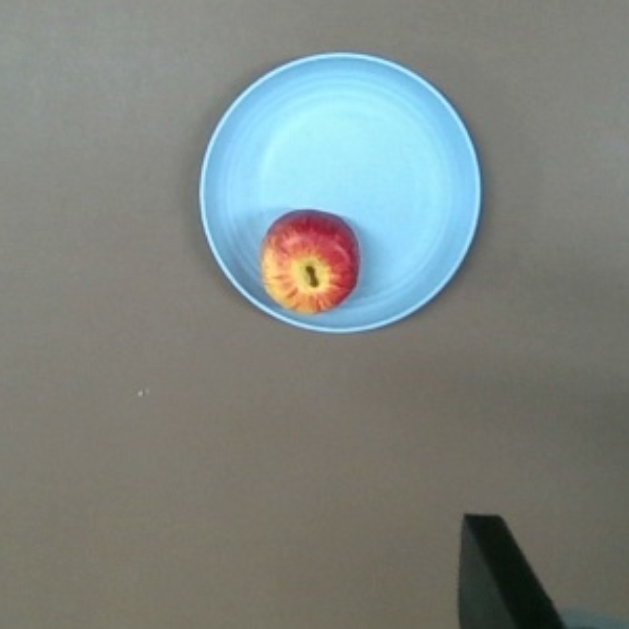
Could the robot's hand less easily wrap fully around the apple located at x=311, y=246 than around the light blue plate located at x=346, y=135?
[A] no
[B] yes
[A] no
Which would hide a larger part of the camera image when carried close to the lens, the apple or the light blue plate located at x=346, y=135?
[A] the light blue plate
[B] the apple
[A] the light blue plate
